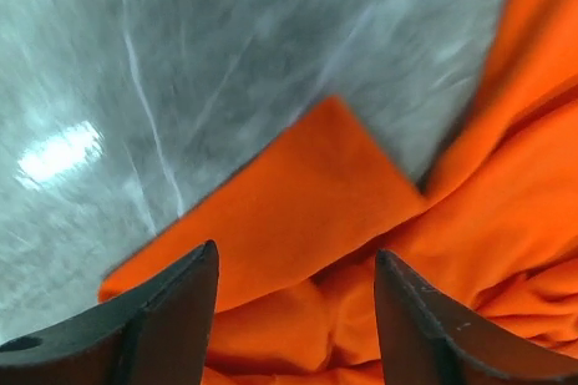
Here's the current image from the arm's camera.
On which side, left or right, of the fingers is the orange cloth at [563, 218]? Tell me briefly. Answer: Confirmed: right.
